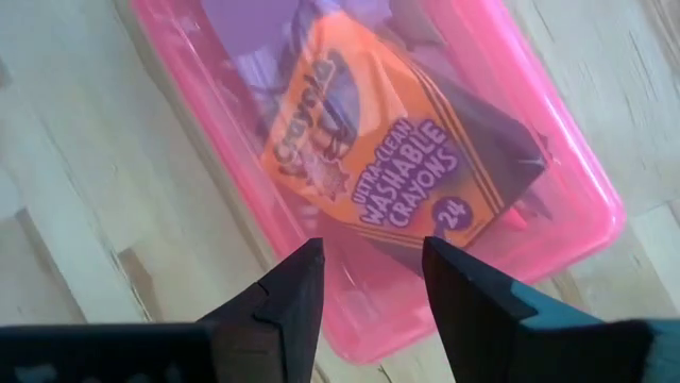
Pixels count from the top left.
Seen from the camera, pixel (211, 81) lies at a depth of 0.192 m.
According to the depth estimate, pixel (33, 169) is 0.218 m from the camera.
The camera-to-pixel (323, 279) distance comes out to 0.094 m.
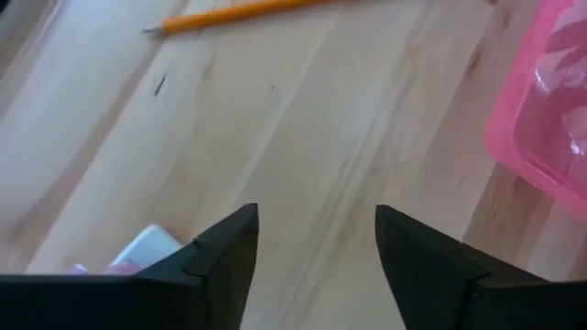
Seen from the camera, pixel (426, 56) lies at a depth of 0.188 m.
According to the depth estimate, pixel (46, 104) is 0.172 m from the camera.
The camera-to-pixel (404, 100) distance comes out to 0.185 m.
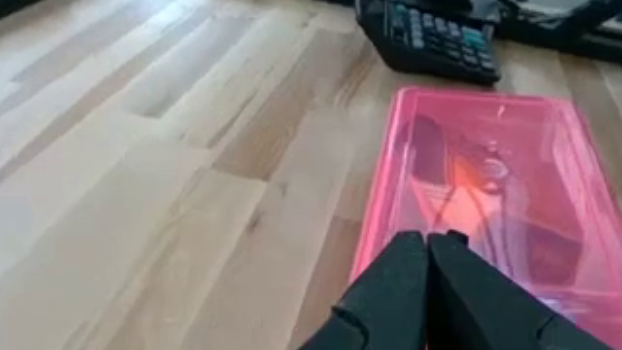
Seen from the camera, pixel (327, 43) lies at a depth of 0.582 m.
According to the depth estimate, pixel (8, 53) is 0.483 m from the camera.
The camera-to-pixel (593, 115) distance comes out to 0.522 m.
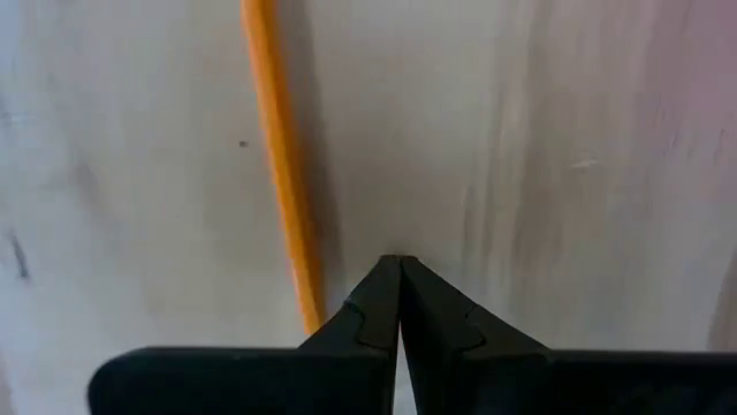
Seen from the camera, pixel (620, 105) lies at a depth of 0.097 m.
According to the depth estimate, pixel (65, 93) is 0.087 m from the camera.
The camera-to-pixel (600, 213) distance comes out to 0.105 m.
